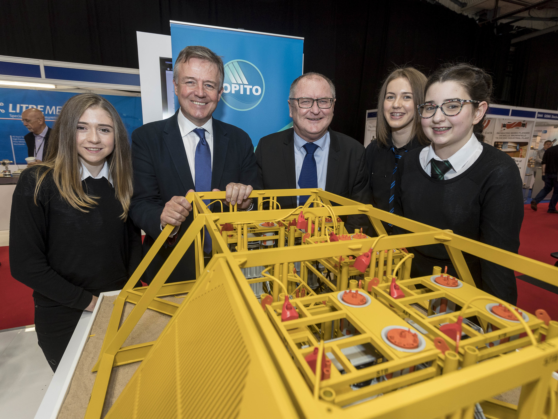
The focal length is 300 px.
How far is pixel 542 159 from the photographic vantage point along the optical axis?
29.6 feet

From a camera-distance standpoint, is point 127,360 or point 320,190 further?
point 320,190

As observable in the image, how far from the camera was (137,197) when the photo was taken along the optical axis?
2.12 metres

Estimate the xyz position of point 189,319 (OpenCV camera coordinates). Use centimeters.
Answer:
(-28, 34, 94)

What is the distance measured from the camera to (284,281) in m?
1.15

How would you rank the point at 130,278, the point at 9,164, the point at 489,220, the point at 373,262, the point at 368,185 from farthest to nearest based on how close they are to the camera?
the point at 9,164 → the point at 368,185 → the point at 130,278 → the point at 489,220 → the point at 373,262

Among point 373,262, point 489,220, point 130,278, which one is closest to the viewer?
point 373,262

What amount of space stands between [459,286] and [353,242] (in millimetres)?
423

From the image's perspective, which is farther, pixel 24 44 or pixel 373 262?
pixel 24 44

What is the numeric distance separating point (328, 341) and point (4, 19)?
8.49m

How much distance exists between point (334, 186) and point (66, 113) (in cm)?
185

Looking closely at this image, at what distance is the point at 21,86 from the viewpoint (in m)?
5.83

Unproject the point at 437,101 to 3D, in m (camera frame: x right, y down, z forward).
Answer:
(0.84, -0.57, 1.54)

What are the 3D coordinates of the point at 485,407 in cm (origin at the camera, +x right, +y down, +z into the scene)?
(68, 65, 95)

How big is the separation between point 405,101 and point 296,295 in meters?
1.72

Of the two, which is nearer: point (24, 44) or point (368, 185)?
point (368, 185)

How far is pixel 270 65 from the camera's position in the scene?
3.09 m

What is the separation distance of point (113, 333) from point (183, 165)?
1181 millimetres

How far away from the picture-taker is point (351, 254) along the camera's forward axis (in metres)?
1.10

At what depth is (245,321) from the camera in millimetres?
613

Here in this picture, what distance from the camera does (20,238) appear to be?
1.52 meters

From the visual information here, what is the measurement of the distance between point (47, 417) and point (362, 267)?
1254mm

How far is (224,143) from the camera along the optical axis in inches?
91.4
